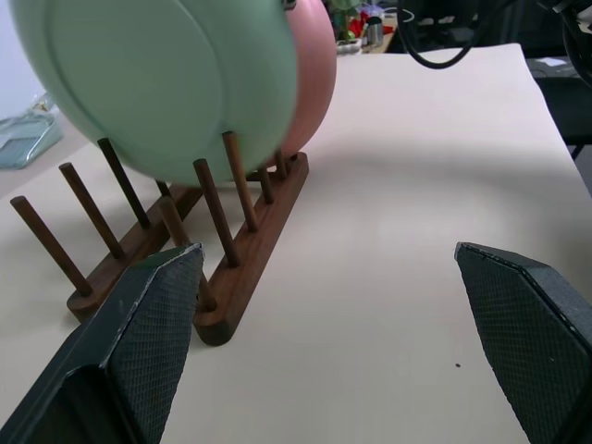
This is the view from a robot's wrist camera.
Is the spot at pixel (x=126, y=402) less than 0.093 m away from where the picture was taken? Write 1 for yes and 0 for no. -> 1
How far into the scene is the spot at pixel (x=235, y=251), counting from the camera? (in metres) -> Approximately 0.244 m.
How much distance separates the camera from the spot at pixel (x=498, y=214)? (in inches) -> Approximately 10.8 in.
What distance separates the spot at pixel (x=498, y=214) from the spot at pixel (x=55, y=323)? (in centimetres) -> Approximately 33.2 cm.
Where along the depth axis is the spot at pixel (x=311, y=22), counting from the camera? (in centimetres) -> Approximately 26.5 cm.
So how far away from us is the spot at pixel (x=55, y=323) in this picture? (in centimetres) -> Approximately 25.3 cm.
